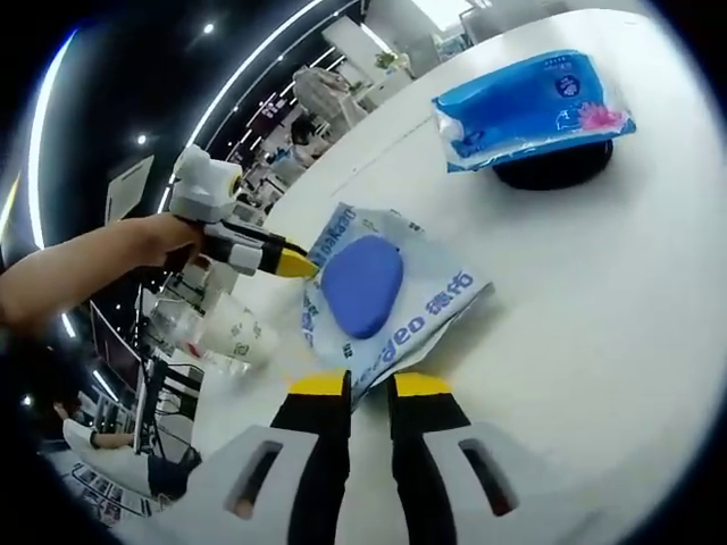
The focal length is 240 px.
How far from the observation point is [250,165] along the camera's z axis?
3051 millimetres

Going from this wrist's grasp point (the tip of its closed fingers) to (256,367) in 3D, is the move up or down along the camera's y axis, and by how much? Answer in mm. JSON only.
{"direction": "down", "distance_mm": 67}

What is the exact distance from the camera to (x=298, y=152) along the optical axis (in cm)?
213.8

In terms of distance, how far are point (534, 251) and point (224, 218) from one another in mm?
278

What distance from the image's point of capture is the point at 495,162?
0.12 meters

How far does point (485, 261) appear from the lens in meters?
0.13

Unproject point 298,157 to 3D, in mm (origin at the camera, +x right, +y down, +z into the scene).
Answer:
(-698, -1111, 2157)

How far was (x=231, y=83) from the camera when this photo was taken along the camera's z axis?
102.73 inches

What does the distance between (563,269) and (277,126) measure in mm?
3403

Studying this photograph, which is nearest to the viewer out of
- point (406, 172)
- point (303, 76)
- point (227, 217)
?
point (227, 217)

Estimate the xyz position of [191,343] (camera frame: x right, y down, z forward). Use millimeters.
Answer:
(-214, 91, 223)

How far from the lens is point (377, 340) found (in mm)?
145

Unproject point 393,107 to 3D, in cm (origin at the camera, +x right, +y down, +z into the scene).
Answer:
(7.5, -47.3, 59.0)

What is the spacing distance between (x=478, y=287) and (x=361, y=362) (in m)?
0.08

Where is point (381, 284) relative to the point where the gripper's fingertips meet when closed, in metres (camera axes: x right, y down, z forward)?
(-0.002, -0.044, 0.039)

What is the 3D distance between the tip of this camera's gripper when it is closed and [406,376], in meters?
0.03

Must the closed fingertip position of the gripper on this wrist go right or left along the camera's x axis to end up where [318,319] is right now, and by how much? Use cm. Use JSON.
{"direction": "left", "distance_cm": 5.4}

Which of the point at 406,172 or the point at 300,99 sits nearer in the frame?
the point at 406,172

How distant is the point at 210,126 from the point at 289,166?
3311 mm

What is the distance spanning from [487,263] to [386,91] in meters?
3.09

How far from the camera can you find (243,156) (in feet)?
9.60

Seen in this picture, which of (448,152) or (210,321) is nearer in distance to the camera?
(448,152)

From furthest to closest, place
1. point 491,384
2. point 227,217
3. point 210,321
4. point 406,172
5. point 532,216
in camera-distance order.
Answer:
point 406,172, point 227,217, point 210,321, point 532,216, point 491,384

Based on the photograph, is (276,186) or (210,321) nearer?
(210,321)

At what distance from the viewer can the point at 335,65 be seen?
13.259 ft

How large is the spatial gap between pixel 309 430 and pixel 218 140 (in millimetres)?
6272

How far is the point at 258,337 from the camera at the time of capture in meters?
0.23
